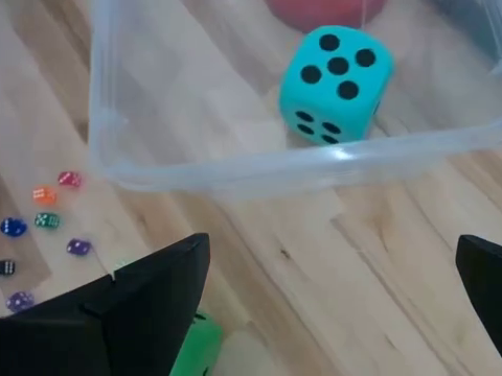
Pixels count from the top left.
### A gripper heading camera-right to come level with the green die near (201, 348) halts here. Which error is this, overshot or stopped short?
Overshot

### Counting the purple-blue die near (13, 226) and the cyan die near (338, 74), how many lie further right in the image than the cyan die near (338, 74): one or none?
None

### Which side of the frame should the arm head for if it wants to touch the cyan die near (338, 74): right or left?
Right

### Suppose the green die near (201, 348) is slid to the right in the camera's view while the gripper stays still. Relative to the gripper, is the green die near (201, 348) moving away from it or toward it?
Toward it

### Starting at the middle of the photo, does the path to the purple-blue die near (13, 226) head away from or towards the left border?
Towards

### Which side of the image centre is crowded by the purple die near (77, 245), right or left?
Left

